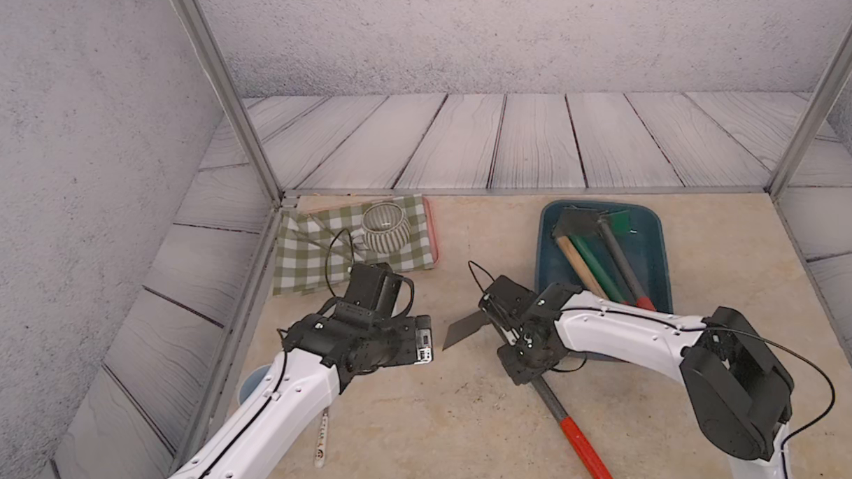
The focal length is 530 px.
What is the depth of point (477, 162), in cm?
121.1
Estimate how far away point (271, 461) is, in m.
0.475
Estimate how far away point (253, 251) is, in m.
1.189
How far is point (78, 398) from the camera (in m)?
0.687
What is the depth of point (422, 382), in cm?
93.3
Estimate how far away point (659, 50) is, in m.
1.012
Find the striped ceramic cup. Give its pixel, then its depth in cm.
(386, 229), 106.2 cm
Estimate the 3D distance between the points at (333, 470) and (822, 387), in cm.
70.5
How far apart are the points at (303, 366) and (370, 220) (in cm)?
61.8
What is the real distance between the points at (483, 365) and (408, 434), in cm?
17.3
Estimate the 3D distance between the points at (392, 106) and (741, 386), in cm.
85.1
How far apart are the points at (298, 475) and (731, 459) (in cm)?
64.6
